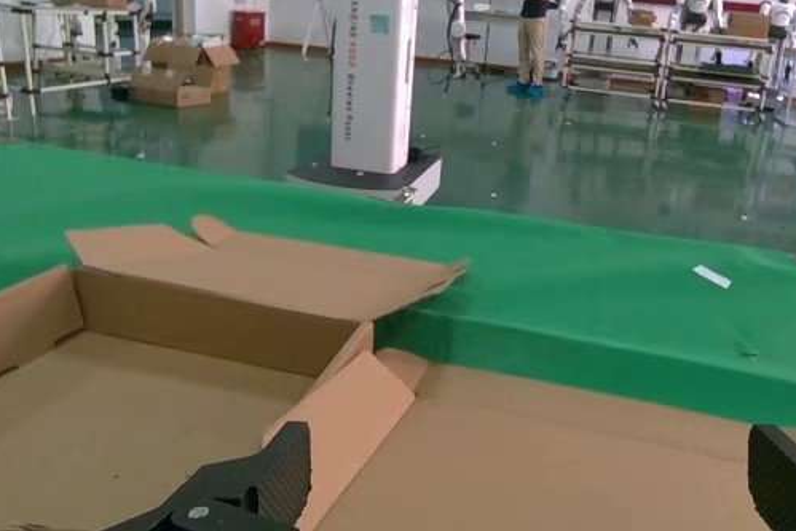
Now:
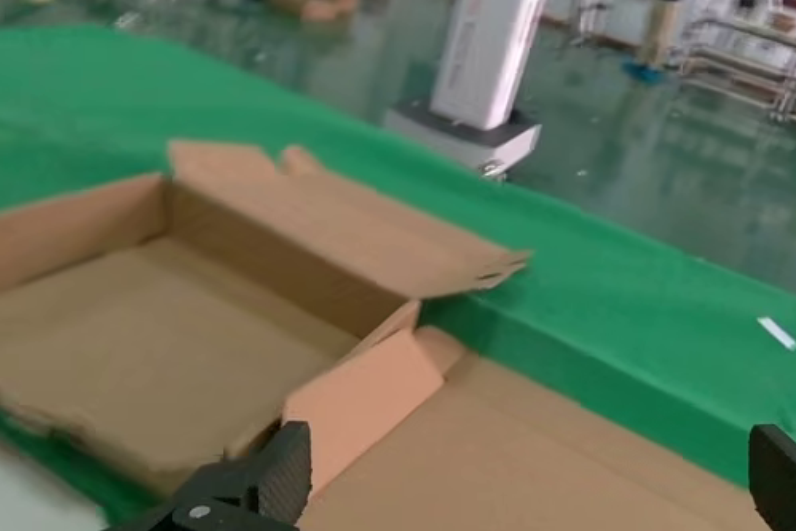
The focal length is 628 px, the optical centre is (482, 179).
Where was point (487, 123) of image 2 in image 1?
[391, 166]
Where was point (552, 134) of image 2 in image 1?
[456, 167]
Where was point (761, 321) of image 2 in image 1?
[696, 270]
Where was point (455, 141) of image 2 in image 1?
[363, 190]
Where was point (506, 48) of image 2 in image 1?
[392, 91]
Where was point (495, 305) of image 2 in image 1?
[447, 313]
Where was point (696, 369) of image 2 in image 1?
[650, 325]
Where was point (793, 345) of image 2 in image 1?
[729, 283]
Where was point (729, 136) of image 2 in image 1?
[621, 131]
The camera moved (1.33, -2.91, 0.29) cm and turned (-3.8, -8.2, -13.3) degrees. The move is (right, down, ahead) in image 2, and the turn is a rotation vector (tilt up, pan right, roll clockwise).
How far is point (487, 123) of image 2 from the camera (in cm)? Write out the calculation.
In image 1: (391, 166)
Lens distortion: small
Corrected for the turn = (391, 166) rotated by (3.8, 8.2, 13.3) degrees = (491, 115)
Shift in y = 115 - 123 = -8 px, too small to triangulate
Depth ≈ 264.4 cm
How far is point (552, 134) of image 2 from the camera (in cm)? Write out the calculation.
In image 1: (456, 167)
Lens distortion: small
Corrected for the turn = (456, 167) rotated by (3.8, 8.2, 13.3) degrees = (554, 130)
Shift in y = 130 - 134 = -4 px, too small to triangulate
Depth ≈ 380.5 cm
